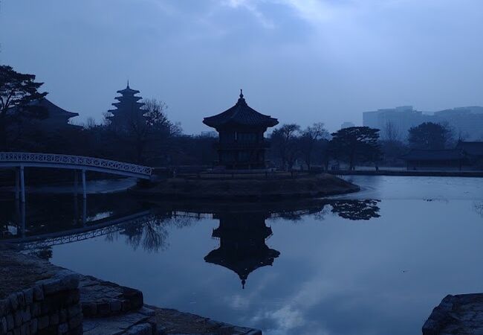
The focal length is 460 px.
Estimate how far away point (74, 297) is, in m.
6.914
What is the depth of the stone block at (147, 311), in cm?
858.6
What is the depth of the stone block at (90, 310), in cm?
809.4
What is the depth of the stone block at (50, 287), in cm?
655.5
